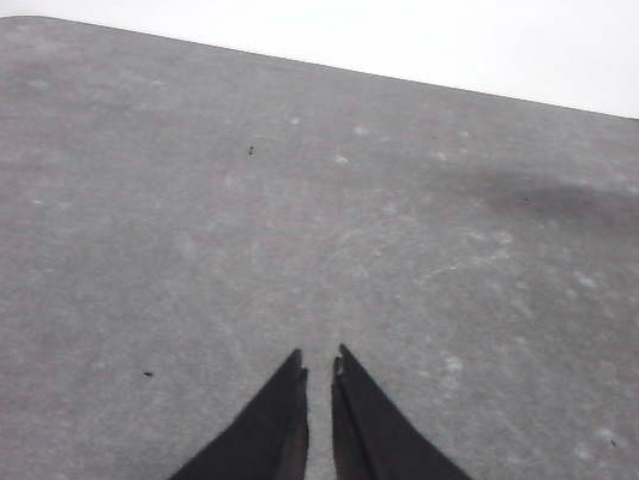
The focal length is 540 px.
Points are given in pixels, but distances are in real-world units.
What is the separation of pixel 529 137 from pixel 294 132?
10.48 inches

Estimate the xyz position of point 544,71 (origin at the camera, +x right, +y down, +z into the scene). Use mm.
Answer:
(285, -213, 690)

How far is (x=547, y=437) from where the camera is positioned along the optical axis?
25.9 centimetres

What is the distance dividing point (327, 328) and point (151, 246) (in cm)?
12.1

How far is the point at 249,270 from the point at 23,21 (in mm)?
539

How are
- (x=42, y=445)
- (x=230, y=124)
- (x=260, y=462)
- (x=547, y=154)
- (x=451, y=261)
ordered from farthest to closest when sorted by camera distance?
1. (x=547, y=154)
2. (x=230, y=124)
3. (x=451, y=261)
4. (x=42, y=445)
5. (x=260, y=462)

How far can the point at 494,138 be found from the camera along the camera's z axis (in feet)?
1.90

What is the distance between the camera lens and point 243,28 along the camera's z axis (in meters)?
0.68

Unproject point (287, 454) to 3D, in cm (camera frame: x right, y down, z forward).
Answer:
(-0.5, 3.3, 8.4)

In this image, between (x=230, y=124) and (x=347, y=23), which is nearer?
(x=230, y=124)

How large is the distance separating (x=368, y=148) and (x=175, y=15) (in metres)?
0.34

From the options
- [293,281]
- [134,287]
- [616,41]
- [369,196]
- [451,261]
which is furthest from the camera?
[616,41]

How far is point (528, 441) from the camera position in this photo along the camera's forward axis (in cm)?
25.6

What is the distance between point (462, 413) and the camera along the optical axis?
0.26 meters

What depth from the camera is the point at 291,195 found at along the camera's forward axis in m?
0.41

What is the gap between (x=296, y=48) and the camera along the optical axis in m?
0.69

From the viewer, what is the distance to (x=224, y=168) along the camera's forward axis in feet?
1.41

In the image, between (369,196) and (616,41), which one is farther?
(616,41)

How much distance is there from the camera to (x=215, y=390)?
251mm

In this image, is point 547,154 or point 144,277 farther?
point 547,154

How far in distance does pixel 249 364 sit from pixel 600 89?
63.6 cm

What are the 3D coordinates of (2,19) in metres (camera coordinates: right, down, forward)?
(-0.379, -0.264, 0.653)

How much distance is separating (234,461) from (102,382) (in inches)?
7.42
